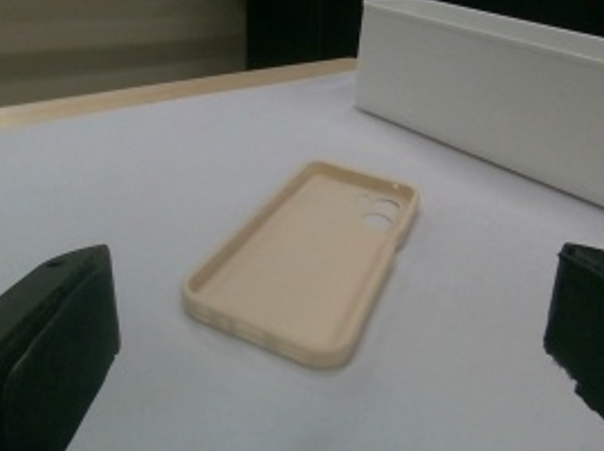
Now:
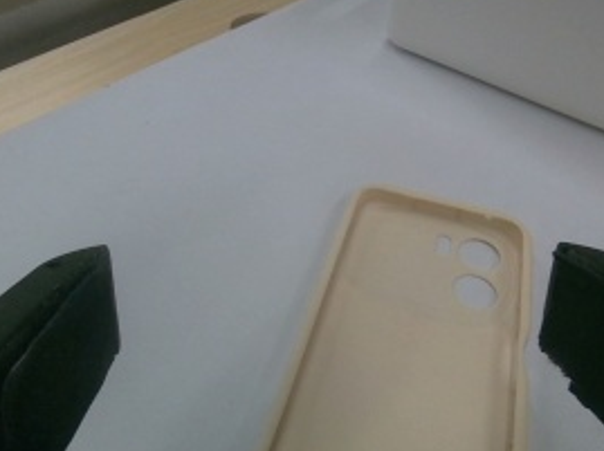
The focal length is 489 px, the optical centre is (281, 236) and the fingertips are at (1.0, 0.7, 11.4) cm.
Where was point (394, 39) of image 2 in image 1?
[358, 104]
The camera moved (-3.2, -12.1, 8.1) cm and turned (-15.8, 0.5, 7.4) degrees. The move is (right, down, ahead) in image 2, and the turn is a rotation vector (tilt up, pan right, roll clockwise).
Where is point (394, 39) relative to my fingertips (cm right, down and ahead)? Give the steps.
In image 1: (358, 104)
Lens distortion: small
Without the rotation = (358, 104) rotated by (15.8, -0.5, -7.4) degrees = (334, -66)
Shift in y = -66 - 39 = -105 px
Pixels from centre = -66 - 236 = -302 px
Depth = (focal length · move down - pixels from centre · move ahead) / shift = (489 · (-12.1) - (-302) · 8.1) / (-105) = (-5916.9 - (-2446.2)) / (-105) = -3470.7 / (-105) = 33.1 cm
Right of the camera = (x - centre x) · depth / focal length = (394 - 281) · 33.1 / 489 = 7.6 cm
Down from the camera = (y - centre y) · depth / focal length = (39 - 236) · 33.1 / 489 = -13.3 cm
From the fingertips = (right, down, depth) - fingertips = (7.6, -13.3, 33.1) - (1.0, 0.7, 11.4) = (6.6, -14.0, 21.7) cm
Would the fingertips close on that exact spot? no
